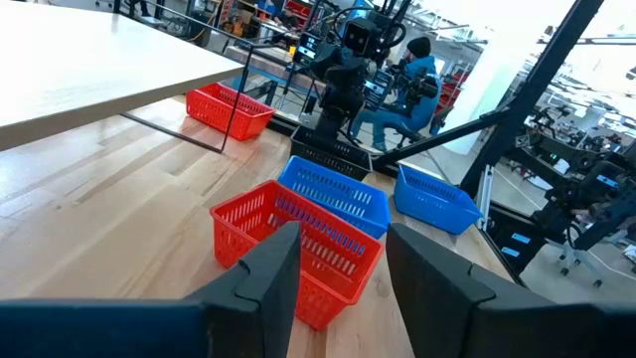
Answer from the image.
the red basket seen at (341,250) camera depth - 36.5 centimeters.
Wrist image vertical direction from the gripper's centerline for the red basket seen at (341,250) - Down.
